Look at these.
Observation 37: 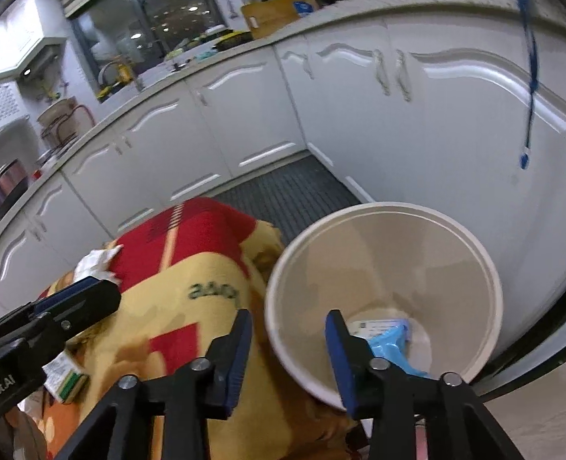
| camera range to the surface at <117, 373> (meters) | 0.17 |
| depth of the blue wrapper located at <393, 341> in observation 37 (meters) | 0.37 |
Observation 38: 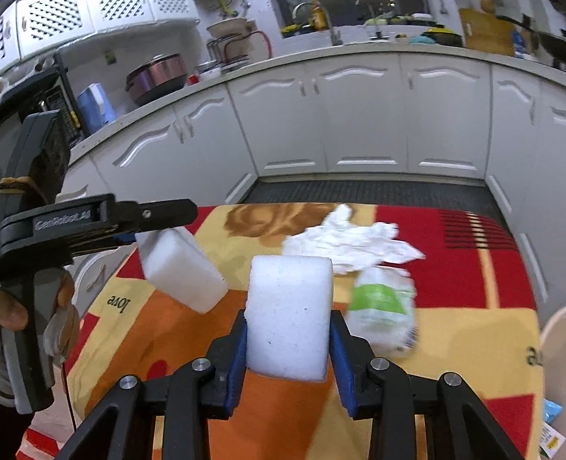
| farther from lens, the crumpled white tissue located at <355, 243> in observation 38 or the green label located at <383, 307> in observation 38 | crumpled white tissue |
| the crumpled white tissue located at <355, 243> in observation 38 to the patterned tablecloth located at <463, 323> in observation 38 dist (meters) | 0.12 |
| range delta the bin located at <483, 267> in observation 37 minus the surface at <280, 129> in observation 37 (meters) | -1.07 |
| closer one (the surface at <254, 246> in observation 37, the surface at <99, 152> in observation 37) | surface at <254, 246> in observation 37 |
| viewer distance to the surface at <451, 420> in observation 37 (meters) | 0.04 |
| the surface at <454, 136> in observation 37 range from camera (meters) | 0.33 |
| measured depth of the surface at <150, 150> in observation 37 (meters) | 1.14 |
